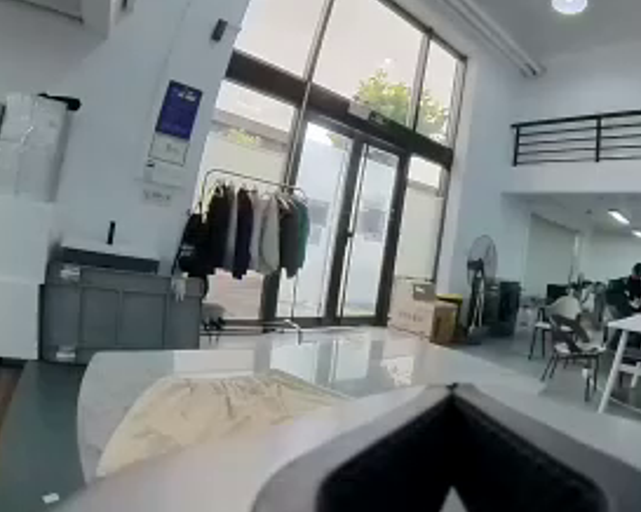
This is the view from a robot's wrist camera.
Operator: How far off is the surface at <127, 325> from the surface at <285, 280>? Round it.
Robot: about 1.8 meters
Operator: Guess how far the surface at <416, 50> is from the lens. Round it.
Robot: about 4.5 meters
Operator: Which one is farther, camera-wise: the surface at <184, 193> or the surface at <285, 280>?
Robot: the surface at <285, 280>
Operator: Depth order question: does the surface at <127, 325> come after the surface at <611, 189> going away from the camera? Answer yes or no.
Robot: no
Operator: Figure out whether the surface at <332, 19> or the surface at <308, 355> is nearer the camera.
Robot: the surface at <308, 355>
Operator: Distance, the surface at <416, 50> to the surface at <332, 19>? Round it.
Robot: about 1.5 meters
